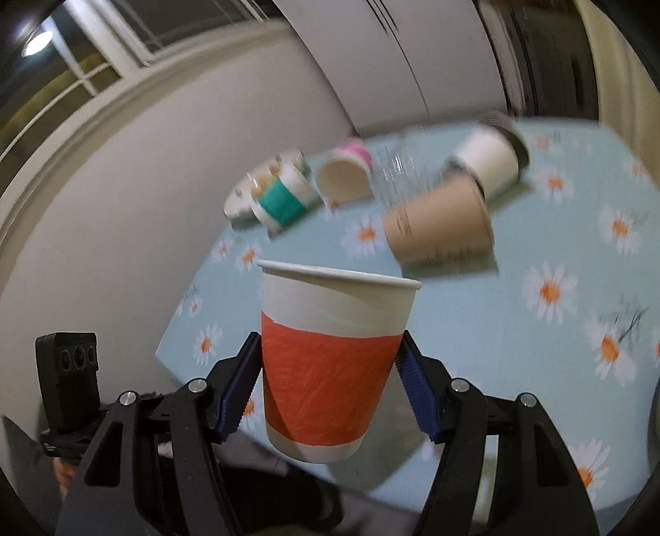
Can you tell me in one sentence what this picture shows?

My black gripper is holding a white paper cup with an orange-red band over a table with a light blue daisy-print covering, with several other cups further back.

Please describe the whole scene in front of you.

A white cup with a wide orange-red band is between my two black fingers, above a table covered in light blue material with a daisy pattern. Towards the far end of the table are more cups, including one with a teal band, one with some pink, a brown one lying on its side and a clear one. A pale wall with a window runs along the left, and white cabinet doors stand in the background.

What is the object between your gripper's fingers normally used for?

Holding drinks

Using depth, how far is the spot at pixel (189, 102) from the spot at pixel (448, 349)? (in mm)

983 mm.

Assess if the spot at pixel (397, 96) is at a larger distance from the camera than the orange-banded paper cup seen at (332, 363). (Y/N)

Y.

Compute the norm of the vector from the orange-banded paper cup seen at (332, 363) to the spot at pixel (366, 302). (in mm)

26 mm.

